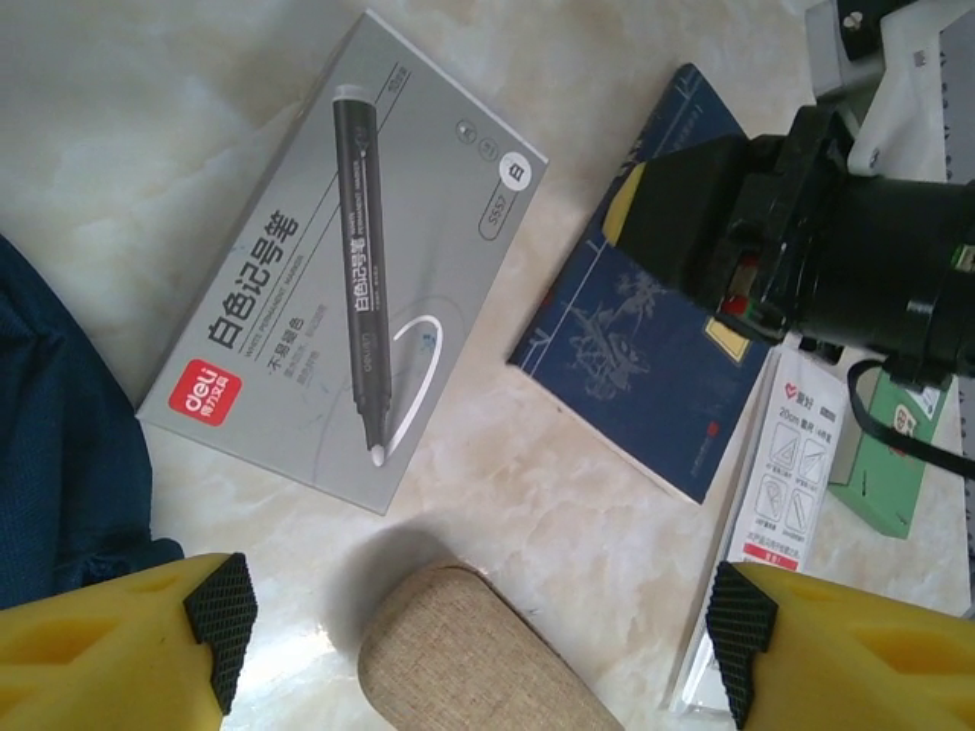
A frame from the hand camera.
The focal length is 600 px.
Q: pos of the navy blue pale-labelled book relative to cam, x right, y down, z forward, in cm
A: (6.7, -1.1, 28.6)
